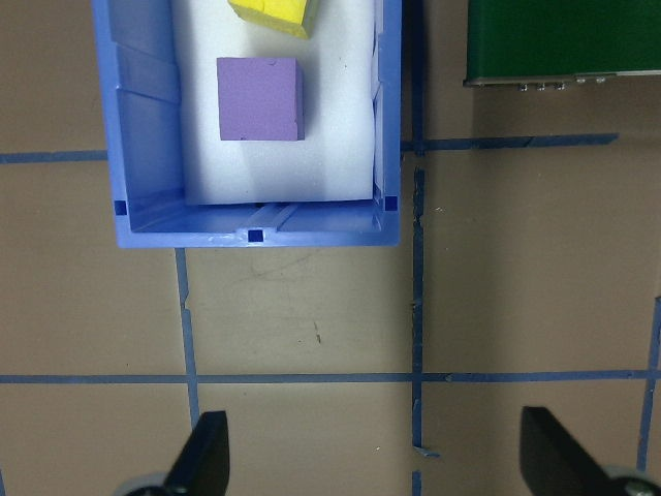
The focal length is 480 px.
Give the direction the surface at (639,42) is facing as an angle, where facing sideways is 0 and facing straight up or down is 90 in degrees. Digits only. 90
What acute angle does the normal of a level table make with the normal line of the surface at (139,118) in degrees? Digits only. 87
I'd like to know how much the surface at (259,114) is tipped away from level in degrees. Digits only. 2
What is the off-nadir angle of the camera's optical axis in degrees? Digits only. 13
